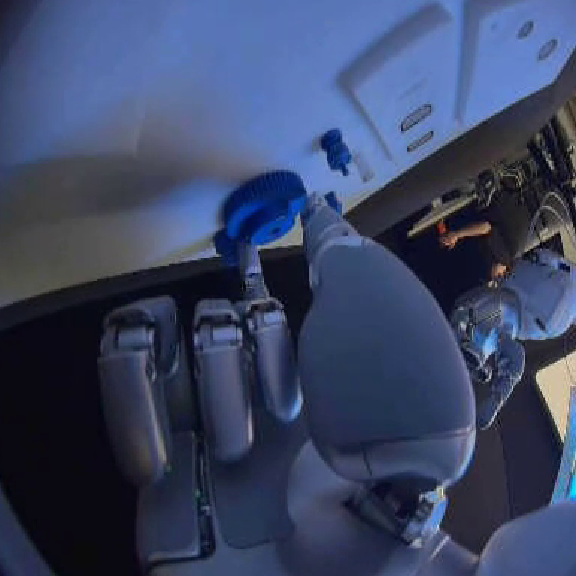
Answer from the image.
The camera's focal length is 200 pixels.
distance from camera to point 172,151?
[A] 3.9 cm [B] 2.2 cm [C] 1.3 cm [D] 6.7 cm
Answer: D
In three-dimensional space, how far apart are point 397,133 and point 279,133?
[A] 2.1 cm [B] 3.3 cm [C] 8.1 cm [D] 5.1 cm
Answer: C
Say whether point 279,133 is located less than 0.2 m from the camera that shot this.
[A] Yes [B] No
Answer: A
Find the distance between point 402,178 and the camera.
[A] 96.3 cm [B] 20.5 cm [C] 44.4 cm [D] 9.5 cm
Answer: B
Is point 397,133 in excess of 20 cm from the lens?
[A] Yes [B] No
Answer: B
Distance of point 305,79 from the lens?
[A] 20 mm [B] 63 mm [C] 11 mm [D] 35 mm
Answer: B
